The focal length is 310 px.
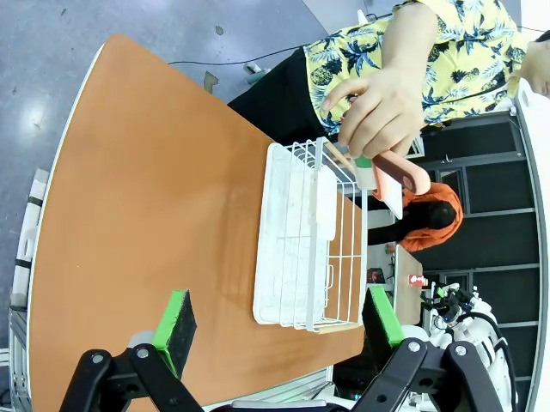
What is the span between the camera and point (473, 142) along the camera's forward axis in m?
4.431

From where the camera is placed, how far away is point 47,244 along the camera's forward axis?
0.311m

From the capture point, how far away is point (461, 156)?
4.562m

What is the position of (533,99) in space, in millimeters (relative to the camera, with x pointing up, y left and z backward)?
(1728, -4003, -3385)

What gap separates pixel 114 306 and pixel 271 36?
102.71 inches

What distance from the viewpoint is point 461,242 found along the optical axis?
4.395 metres

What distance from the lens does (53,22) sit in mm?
939

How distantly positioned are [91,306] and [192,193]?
0.256m

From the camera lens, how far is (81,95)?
357 mm

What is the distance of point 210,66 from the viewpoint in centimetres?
177.6

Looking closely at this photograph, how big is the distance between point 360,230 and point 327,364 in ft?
1.786

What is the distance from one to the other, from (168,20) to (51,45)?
2.465 ft

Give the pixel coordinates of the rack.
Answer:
[301, 233]

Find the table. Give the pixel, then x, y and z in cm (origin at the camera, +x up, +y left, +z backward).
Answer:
[155,197], at (2.0, 18.6, -46.2)

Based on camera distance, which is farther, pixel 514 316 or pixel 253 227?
pixel 514 316

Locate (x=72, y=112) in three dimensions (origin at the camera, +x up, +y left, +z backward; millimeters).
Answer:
(135, 276, -349)

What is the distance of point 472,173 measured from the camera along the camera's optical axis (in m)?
4.418

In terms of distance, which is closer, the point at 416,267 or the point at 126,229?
the point at 126,229

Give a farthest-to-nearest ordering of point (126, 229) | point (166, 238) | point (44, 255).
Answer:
point (166, 238) → point (126, 229) → point (44, 255)
